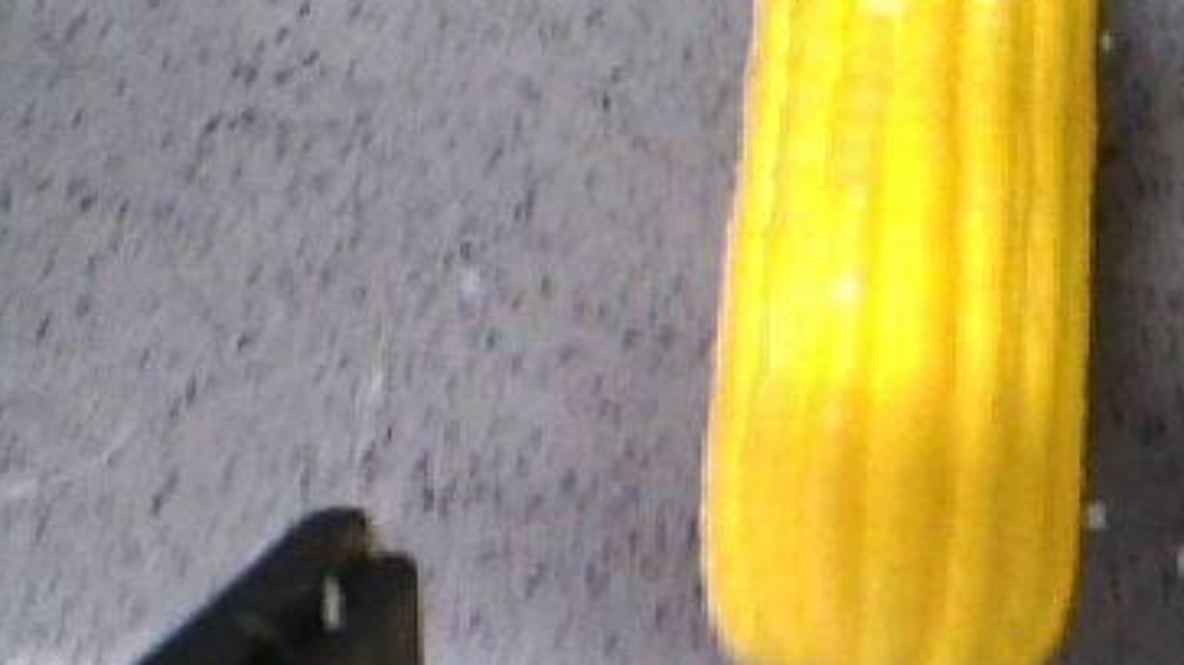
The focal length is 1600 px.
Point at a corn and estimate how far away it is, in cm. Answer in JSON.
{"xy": [901, 327], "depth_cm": 19.9}
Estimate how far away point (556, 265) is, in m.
0.251
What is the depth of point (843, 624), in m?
0.195
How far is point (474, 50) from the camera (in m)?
0.259
